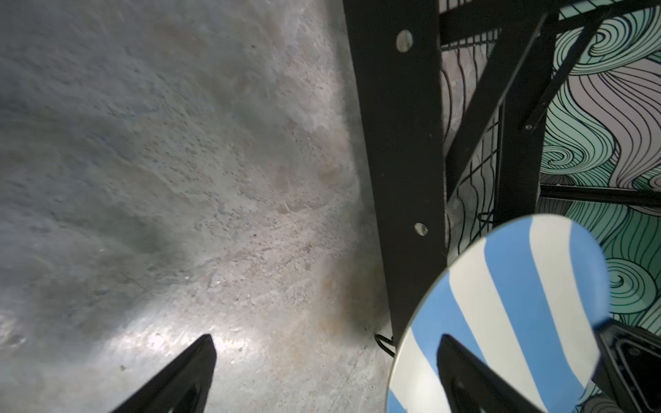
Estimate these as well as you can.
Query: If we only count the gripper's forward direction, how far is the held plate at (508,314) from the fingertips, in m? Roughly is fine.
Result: 0.05 m
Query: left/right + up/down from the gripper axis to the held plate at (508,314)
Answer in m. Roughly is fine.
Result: Right: 0.13 m, down: 0.04 m
